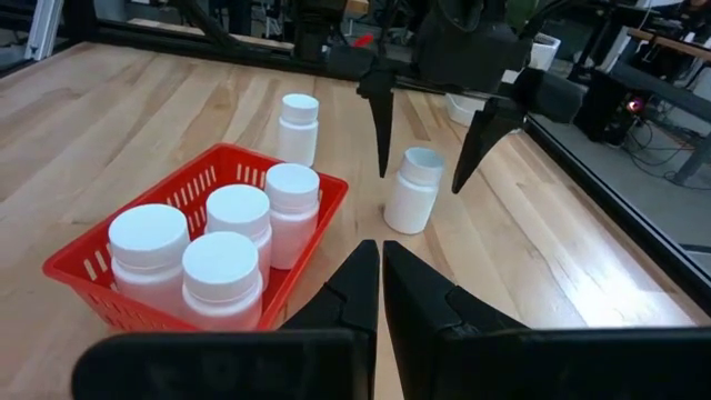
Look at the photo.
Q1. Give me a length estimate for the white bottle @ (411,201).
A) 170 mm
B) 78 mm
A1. B)

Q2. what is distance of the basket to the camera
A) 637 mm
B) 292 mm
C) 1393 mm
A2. B)

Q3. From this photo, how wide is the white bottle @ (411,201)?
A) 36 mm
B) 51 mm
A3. A)

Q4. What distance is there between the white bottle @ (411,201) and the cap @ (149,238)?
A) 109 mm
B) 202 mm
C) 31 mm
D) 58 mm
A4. B)

